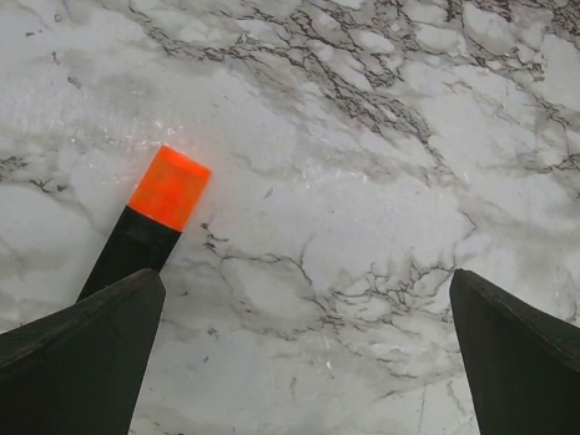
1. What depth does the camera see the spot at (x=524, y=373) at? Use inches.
3.6
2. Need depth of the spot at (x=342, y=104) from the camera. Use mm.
261
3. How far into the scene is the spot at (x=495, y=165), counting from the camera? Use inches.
11.4
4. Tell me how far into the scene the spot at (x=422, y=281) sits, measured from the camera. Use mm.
281
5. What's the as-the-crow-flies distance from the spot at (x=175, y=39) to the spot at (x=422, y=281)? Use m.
0.185
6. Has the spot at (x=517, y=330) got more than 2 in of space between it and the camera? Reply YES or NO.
YES.
